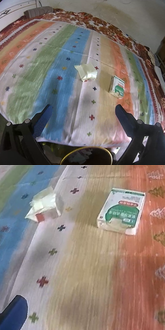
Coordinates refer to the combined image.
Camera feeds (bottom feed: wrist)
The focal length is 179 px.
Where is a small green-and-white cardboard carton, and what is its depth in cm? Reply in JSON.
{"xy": [122, 211], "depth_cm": 31.6}
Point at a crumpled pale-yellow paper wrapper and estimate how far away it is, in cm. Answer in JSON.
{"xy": [44, 205], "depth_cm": 32.9}
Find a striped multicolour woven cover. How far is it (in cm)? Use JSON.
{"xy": [158, 267], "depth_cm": 26.6}
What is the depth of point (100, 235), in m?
0.319
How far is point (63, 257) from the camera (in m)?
0.297
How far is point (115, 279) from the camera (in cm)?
26.2
